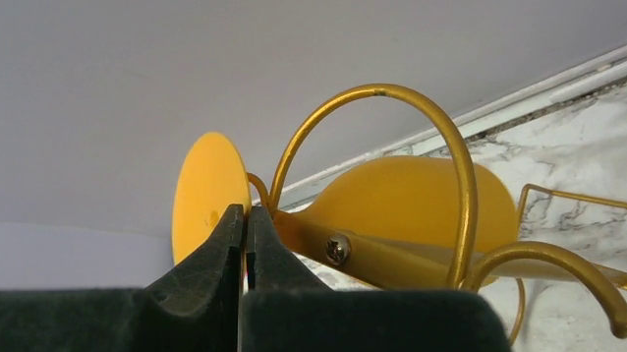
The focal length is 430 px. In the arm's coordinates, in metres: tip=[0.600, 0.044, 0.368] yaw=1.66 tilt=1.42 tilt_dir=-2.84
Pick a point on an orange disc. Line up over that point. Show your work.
Orange disc: pixel (213, 187)
Going straight down, the gripper lands at: (611, 292)
Gap right in the picture ≈ -0.020 m
Gap up in the picture ≈ 0.016 m
Picture right, in the arm's axes = (cos(yaw), sin(yaw)) = (cos(1.66), sin(1.66)) = (-0.089, 0.996)
Picture up, in the arm's axes = (-sin(yaw), cos(yaw)) = (-0.996, -0.089)
Move = gap right * picture right + gap up * picture up = -0.020 * (-0.089, 0.996) + 0.016 * (-0.996, -0.089) = (-0.014, -0.021) m
Target = tip + move = (0.600, 0.044) + (-0.014, -0.021) = (0.586, 0.023) m
Distance to move = sqrt((-0.014)^2 + (-0.021)^2) = 0.025 m
Already lined up (within 0.02 m)? 0.025 >= 0.02, so no
